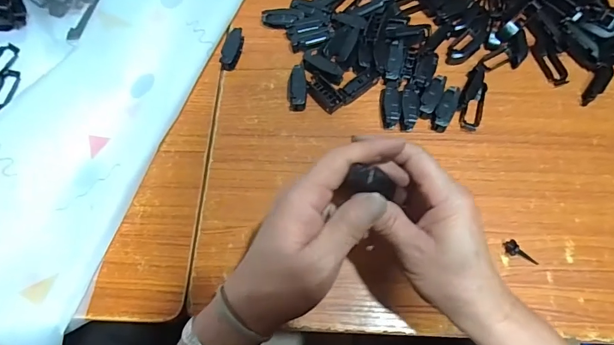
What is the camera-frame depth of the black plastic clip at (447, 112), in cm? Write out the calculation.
Edges: (457, 87), (434, 131)
Real size parallel to the image plane ≈ 5.1 cm
Apparent size = sqrt((457 - 434)^2 + (131 - 87)^2) = 50 px
Focal length ≈ 390 px
Depth = focal length * real size / apparent size = 390 * 5.1 / 50 = 39.8 cm
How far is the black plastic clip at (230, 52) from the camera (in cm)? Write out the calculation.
Edges: (237, 27), (226, 71)
Real size parallel to the image plane ≈ 5.0 cm
Apparent size = sqrt((237 - 226)^2 + (71 - 27)^2) = 45 px
Depth = focal length * real size / apparent size = 390 * 5.0 / 45 = 43.3 cm
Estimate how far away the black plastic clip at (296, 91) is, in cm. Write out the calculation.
Edges: (297, 64), (296, 111)
Real size parallel to the image plane ≈ 5.0 cm
Apparent size = sqrt((297 - 296)^2 + (111 - 64)^2) = 47 px
Depth = focal length * real size / apparent size = 390 * 5.0 / 47 = 41.5 cm
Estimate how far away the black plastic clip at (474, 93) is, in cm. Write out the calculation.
Edges: (479, 63), (466, 130)
Real size parallel to the image plane ≈ 7.2 cm
Apparent size = sqrt((479 - 466)^2 + (130 - 63)^2) = 68 px
Depth = focal length * real size / apparent size = 390 * 7.2 / 68 = 41.3 cm
